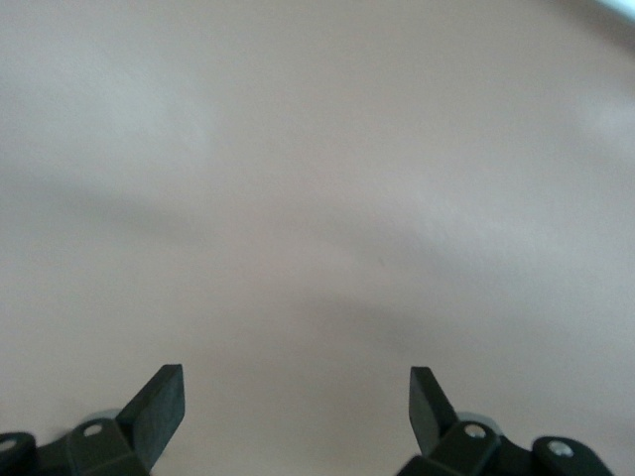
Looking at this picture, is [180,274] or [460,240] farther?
[460,240]

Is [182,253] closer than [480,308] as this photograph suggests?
Yes

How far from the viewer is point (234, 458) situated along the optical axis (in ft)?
1.364

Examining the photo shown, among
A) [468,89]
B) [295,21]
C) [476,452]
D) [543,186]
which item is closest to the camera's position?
[476,452]

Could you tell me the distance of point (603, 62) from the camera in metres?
0.387

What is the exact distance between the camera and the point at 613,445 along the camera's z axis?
0.475 metres

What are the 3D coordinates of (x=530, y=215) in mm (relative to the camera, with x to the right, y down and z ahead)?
(223, -28, 406)

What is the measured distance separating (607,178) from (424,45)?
0.807 ft

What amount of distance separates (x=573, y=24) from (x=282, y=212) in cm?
34.2

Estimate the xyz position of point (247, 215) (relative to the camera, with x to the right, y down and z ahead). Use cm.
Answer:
(-7.0, -2.6, 37.1)

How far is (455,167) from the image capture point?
1.271ft

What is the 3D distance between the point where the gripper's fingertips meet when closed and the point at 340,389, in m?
0.272

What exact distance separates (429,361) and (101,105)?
412mm

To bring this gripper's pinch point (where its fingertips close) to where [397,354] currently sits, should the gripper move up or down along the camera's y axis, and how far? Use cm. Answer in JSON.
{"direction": "down", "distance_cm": 6.0}

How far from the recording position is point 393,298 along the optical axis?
405 millimetres

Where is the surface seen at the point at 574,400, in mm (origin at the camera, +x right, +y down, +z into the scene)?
(304, 189, 456)

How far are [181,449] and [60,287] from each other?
0.209 m

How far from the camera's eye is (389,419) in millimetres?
430

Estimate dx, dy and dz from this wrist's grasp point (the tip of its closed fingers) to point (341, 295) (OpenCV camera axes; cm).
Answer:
(3.2, -0.8, 23.3)

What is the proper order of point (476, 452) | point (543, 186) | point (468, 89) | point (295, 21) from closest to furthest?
point (476, 452) → point (295, 21) → point (468, 89) → point (543, 186)

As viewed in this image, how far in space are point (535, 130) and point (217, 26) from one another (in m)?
0.325

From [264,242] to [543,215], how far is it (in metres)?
0.296

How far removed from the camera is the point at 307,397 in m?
0.413

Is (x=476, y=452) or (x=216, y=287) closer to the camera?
(x=476, y=452)

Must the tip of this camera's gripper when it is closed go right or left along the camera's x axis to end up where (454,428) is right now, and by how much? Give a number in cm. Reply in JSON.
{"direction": "right", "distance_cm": 4.8}

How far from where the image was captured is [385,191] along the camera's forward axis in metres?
0.383

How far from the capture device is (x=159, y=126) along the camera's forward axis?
34.8cm
